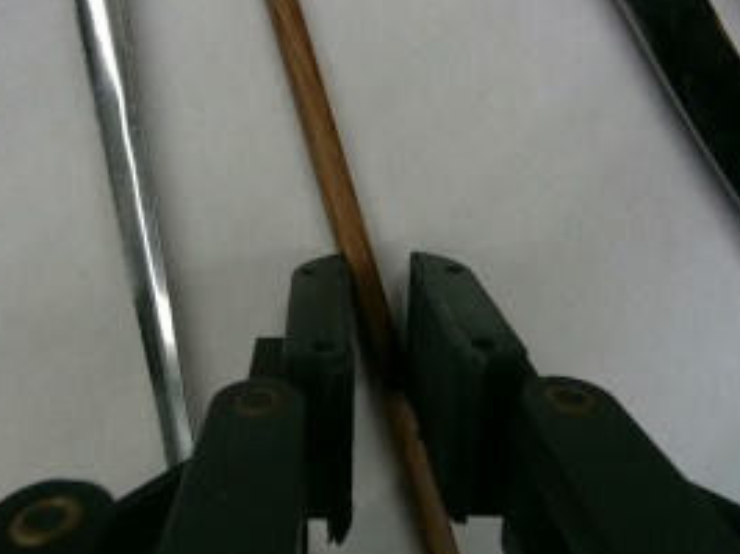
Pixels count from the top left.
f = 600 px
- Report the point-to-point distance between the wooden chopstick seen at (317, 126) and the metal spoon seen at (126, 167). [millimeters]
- 34 mm
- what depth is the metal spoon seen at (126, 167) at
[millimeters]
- 102 mm
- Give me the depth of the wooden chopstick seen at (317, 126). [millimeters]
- 107 mm
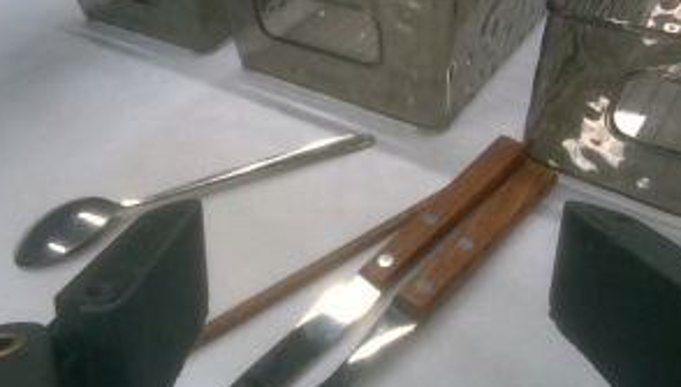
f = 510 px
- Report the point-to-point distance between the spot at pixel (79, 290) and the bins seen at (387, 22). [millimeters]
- 198 mm
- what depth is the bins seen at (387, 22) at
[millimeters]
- 232 mm
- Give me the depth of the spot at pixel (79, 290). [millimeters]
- 66 mm
